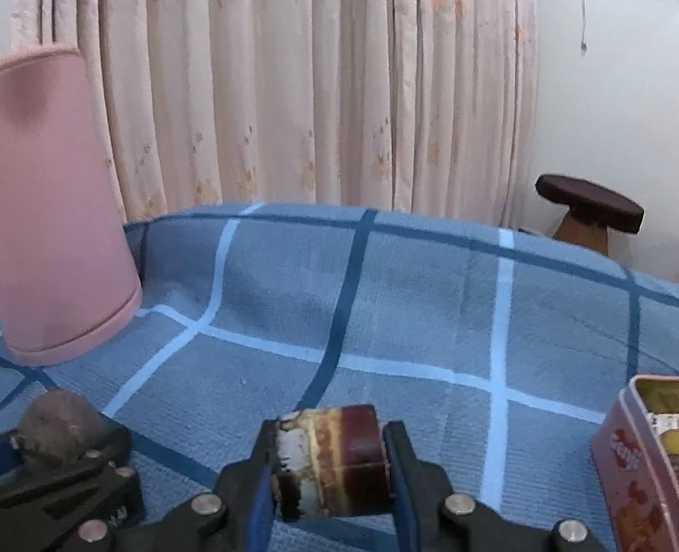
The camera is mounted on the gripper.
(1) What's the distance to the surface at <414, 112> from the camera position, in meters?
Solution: 1.330
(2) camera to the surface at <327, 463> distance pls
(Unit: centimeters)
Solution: 8.6
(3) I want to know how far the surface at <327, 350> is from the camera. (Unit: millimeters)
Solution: 240
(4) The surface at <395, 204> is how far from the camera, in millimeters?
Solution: 1456
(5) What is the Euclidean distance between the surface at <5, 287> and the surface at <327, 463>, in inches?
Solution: 10.4
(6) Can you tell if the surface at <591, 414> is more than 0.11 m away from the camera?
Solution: yes
